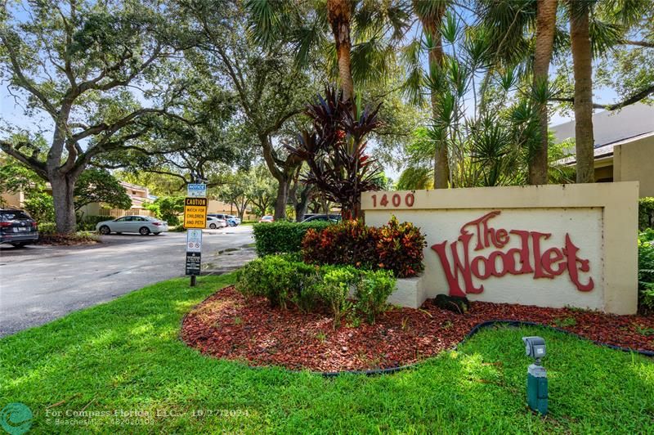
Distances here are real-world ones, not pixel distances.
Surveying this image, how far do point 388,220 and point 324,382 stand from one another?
3.04m

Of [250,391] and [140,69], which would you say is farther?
[140,69]

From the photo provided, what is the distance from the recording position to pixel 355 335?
3.36 metres

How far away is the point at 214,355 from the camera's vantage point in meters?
3.05

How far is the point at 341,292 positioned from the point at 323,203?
2.76 metres

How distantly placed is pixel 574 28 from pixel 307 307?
277 inches

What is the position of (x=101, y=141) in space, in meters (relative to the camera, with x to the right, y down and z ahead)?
(-9.88, -3.35, 13.76)

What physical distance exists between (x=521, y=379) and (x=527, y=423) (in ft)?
1.88

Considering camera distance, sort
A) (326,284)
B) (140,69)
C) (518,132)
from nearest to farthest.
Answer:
(326,284)
(518,132)
(140,69)

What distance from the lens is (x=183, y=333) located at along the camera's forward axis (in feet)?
11.8

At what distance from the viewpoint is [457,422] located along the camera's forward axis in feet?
6.67

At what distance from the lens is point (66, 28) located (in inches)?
438

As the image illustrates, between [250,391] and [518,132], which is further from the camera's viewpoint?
[518,132]

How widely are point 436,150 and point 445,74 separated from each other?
1.25 meters

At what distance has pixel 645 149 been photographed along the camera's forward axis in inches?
329

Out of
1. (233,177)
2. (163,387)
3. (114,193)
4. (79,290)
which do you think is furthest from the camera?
(233,177)

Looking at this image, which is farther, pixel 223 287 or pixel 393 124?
pixel 393 124

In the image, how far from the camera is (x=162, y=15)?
10602 mm

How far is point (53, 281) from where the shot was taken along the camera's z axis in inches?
265

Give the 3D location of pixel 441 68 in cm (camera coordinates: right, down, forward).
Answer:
(204, -265, 556)

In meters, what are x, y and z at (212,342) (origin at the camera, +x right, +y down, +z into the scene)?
(-1.22, 1.32, 3.33)

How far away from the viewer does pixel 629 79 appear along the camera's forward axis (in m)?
10.2

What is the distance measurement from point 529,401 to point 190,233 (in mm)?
5597
